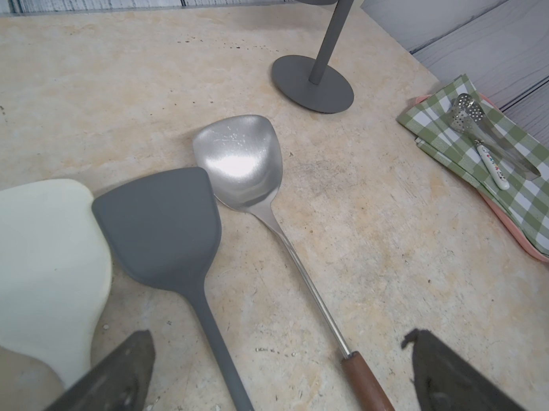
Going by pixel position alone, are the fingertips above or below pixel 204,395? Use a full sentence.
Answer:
The fingertips appear above pixel 204,395 in the photo.
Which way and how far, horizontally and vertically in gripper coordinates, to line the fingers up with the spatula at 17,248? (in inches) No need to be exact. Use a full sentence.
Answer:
The gripper should go 7 in to the left and 1 in down.
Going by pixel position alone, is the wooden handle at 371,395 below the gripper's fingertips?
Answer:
Yes.
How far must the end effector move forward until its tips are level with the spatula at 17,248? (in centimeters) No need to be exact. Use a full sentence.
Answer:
Counting only the direction the gripper points, the spatula at 17,248 is ahead of the jaw tips by 8 cm.
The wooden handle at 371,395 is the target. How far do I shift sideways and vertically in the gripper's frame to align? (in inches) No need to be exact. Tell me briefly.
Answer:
Go 3 in to the right and 6 in down.
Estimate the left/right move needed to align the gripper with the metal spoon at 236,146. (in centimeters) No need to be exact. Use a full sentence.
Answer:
The side-to-side move that centers the gripper on the metal spoon at 236,146 is 4 cm to the left.
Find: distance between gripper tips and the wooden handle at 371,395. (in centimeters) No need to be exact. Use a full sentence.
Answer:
The Euclidean distance from the gripper fingertips to the wooden handle at 371,395 is 18 cm.
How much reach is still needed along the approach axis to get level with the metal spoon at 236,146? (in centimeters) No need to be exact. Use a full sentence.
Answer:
Counting only the direction the gripper points, the metal spoon at 236,146 is ahead of the jaw tips by 20 cm.
